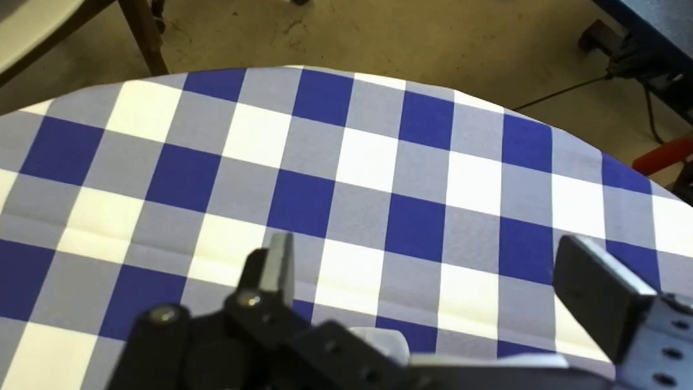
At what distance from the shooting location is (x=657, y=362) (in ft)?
0.297

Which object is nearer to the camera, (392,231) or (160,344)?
(160,344)

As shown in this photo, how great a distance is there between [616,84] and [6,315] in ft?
5.168

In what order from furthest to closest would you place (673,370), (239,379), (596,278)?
1. (596,278)
2. (239,379)
3. (673,370)

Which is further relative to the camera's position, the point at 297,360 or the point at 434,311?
the point at 434,311

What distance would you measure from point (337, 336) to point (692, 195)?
0.434m

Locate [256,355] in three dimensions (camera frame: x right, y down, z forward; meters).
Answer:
(-0.020, 0.036, 0.107)

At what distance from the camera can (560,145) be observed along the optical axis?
0.382m

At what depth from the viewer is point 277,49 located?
1.318 m

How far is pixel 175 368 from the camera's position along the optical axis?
0.091 meters

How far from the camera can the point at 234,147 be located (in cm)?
33.8

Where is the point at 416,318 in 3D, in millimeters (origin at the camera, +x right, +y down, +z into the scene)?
(45, 80, 312)

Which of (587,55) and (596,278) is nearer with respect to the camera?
(596,278)

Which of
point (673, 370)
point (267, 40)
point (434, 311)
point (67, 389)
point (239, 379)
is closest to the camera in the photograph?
point (673, 370)

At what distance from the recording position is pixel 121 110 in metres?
0.336

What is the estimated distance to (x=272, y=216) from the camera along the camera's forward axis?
12.74 inches

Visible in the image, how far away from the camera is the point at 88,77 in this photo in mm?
1202

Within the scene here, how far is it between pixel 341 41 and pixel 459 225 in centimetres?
112.0

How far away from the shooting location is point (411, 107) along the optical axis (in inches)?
14.70

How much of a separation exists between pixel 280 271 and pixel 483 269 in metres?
0.233

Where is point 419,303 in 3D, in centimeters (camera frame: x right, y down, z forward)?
(4.8, 7.2, 31.6)

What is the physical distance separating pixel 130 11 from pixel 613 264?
1.012 meters

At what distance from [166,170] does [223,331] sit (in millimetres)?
238
